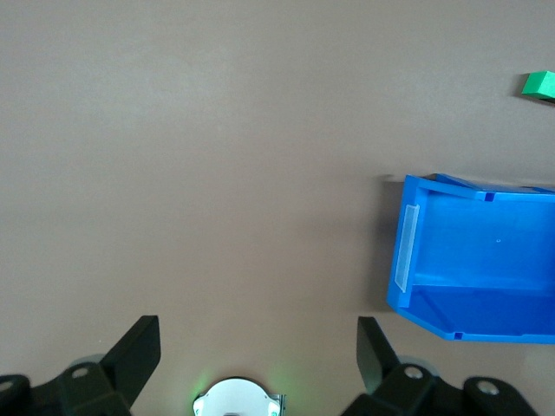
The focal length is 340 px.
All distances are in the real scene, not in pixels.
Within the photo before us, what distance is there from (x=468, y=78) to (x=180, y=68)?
1.577ft

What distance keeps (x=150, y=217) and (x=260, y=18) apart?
393 mm

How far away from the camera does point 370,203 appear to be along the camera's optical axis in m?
0.614

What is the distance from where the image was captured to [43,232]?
24.99 inches

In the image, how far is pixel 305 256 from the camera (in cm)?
64.2

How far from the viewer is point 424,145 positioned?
0.586 meters

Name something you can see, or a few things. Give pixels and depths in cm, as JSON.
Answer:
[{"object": "green cube", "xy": [539, 85], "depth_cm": 53.0}, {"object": "bin", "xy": [472, 260], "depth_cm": 63.8}]

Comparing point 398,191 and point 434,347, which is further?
point 434,347

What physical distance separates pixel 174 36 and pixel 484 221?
633 mm

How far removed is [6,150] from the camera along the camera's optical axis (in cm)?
59.5

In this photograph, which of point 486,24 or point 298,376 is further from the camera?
point 298,376

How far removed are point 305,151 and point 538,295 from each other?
0.527 meters

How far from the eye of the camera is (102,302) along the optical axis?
672 millimetres

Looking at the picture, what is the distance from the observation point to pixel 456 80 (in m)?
0.557

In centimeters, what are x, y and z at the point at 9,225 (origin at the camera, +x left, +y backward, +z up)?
(51.3, -63.1, -2.7)

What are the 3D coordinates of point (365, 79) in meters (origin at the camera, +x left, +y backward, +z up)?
(-0.143, -0.559, 0.221)

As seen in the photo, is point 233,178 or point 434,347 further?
point 434,347

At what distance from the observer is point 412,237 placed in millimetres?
557
